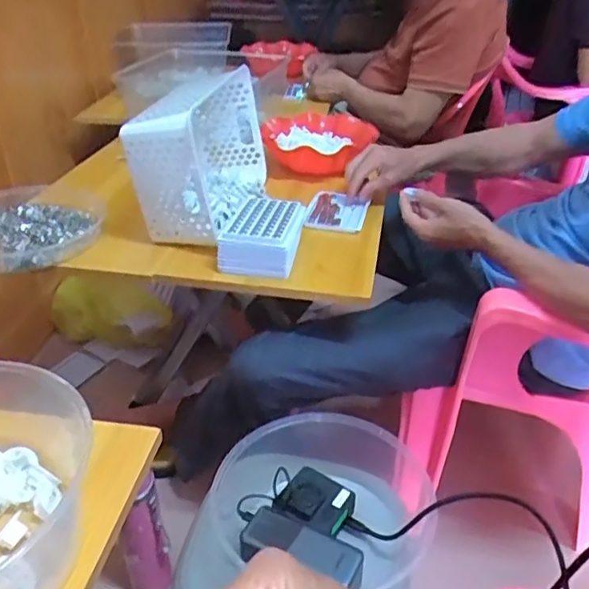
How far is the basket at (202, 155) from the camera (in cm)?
91.5
